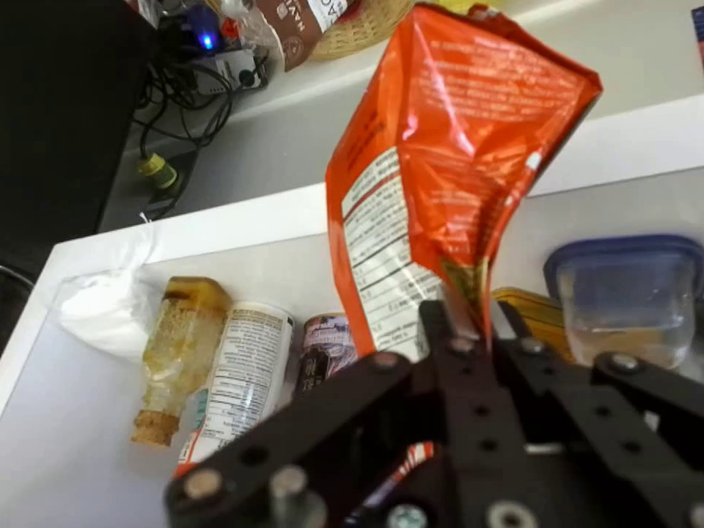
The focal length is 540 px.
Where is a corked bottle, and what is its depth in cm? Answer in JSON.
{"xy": [187, 344], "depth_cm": 37.7}
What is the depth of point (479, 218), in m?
0.153
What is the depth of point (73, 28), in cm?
54.6
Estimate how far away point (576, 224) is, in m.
0.269
